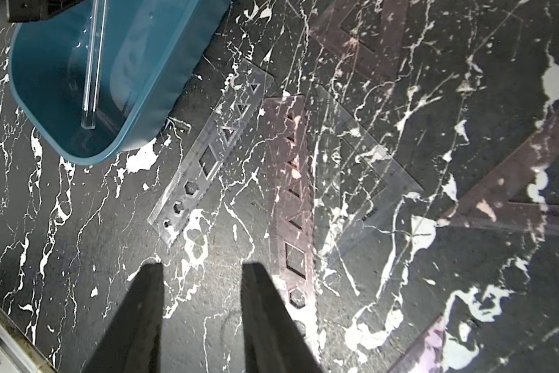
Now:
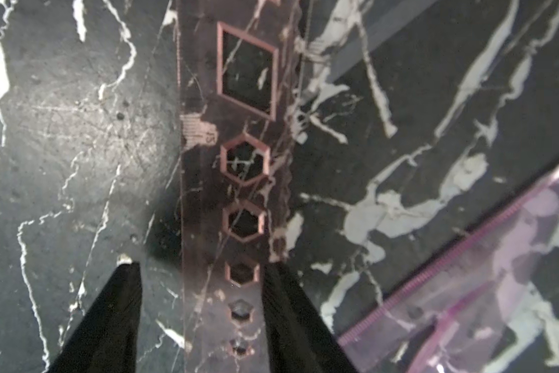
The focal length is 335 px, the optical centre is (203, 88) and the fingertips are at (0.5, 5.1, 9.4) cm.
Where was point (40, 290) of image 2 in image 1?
[210, 355]
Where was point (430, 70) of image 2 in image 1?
[367, 267]
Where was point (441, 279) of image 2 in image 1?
out of view
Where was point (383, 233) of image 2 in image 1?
[363, 346]
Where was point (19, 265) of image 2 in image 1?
[202, 339]
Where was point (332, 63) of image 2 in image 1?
[328, 261]
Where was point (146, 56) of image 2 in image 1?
[258, 249]
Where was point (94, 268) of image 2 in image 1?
[235, 346]
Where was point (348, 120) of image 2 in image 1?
[338, 286]
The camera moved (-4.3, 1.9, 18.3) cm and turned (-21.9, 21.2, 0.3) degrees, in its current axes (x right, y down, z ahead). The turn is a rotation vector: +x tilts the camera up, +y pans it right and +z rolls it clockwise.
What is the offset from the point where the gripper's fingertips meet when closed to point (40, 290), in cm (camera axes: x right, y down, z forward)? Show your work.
In image 1: (210, 355)
Lens distortion: small, but non-square pixels can throw off triangulation
Depth by eye ~ 12.0 cm
Right of the camera ~ -5.8 cm
Down from the camera ~ 6.7 cm
From the fingertips = (right, down, depth) - fingertips = (-5.8, 6.7, 12.0) - (0.5, 5.1, 9.4) = (-6.3, 1.6, 2.6) cm
Between the fingers? no
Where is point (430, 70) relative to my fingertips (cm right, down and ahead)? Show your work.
In image 1: (367, 267)
Lens distortion: small
Without the rotation = (367, 267) rotated by (21.9, -21.2, -0.3) degrees = (222, 114)
Shift in x = 222 - 430 = -208 px
Pixels from centre = 222 - 203 = 19 px
Depth = (focal length * move right - pixels from centre * move ahead) / shift = (335 * (-4.3) - 19 * 18.3) / (-208) = (-1440.5 - 347.7) / (-208) = -1788.2 / (-208) = 8.6 cm
Right of the camera = (x - centre x) * depth / focal length = (430 - 203) * 8.6 / 335 = 5.8 cm
Down from the camera = (y - centre y) * depth / focal length = (70 - 88) * 8.6 / 335 = -0.5 cm
From the fingertips = (right, down, depth) - fingertips = (5.8, -0.5, 8.6) - (0.5, 5.1, 9.4) = (5.3, -5.6, -0.8) cm
Between the fingers? no
